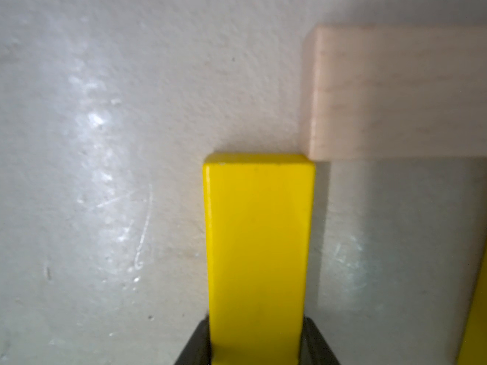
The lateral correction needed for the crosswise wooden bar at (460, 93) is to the right.
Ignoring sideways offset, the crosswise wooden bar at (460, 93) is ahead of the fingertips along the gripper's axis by 0.2 in.
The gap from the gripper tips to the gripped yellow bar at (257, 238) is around 1.9 in.
